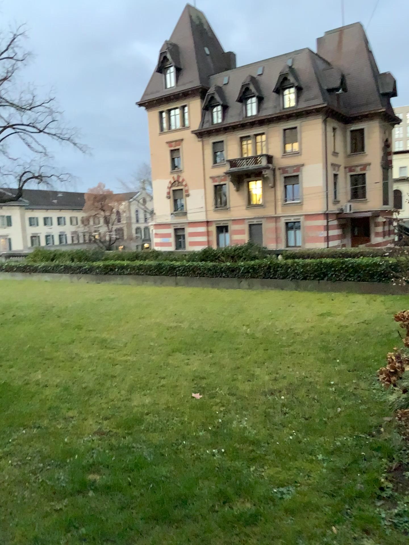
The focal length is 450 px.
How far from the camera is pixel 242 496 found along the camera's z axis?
2539 mm

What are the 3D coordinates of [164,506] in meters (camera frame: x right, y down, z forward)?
(-0.22, 1.33, 2.50)

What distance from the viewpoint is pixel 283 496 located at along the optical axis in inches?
98.6

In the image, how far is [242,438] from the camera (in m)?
3.24

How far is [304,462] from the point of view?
112 inches

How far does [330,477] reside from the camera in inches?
104

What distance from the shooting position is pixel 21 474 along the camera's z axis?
116 inches

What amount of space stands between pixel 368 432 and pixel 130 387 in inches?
89.3

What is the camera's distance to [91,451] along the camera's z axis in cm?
320

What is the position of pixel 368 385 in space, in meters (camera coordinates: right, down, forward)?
(1.47, 1.06, 4.04)

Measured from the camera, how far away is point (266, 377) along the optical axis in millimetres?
4488

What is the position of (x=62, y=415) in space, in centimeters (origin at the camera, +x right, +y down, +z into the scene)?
(-122, 127, 389)

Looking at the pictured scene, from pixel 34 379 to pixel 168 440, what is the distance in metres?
2.23

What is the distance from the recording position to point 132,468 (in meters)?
2.93
